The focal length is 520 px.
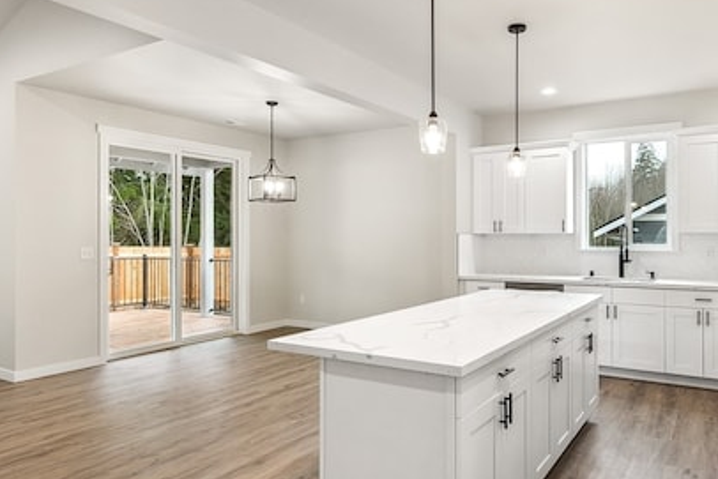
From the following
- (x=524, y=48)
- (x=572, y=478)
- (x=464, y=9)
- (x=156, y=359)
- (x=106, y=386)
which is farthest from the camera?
(x=156, y=359)

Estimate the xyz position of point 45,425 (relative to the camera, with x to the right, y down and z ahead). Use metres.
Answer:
(-2.16, 1.30, 4.02)

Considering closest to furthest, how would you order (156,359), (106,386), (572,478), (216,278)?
1. (572,478)
2. (106,386)
3. (156,359)
4. (216,278)

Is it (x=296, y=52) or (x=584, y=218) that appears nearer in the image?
(x=296, y=52)

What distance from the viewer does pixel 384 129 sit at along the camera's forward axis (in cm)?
690

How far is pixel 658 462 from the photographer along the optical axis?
9.34ft

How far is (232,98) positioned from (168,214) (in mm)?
1831

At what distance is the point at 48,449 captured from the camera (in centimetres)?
356

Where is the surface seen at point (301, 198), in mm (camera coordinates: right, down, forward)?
(-790, -598, 7816)

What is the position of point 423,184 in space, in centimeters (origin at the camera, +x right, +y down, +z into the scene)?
(84, -69, 647)

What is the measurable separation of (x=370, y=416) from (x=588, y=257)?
4223 mm

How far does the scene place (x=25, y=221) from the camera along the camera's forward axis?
5.29m

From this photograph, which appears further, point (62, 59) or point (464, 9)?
point (62, 59)

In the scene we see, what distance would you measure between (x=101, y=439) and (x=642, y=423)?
3.70 metres

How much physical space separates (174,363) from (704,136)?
18.9 ft

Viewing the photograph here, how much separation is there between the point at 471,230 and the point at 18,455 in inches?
174

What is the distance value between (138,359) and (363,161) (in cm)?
355

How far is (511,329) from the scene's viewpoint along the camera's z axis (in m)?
2.34

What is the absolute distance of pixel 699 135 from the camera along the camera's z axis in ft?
14.6

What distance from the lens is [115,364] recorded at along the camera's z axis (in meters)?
5.81

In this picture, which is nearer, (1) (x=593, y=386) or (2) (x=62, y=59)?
(1) (x=593, y=386)

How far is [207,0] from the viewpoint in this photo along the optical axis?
3.21 meters

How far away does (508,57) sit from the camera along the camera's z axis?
421 centimetres
